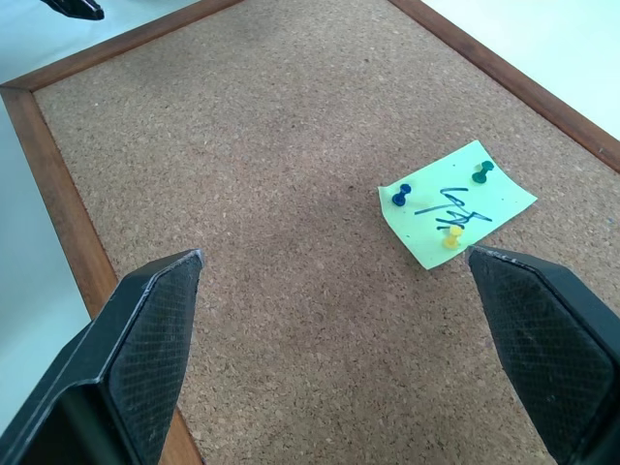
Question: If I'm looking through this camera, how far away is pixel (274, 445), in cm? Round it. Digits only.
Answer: 16

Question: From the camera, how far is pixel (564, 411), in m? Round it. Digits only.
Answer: 0.07

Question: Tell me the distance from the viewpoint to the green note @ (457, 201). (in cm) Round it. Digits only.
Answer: 21

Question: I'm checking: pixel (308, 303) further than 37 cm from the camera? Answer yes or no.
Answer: no

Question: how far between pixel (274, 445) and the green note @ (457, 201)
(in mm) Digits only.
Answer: 153

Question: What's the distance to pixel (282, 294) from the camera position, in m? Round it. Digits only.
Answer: 0.19

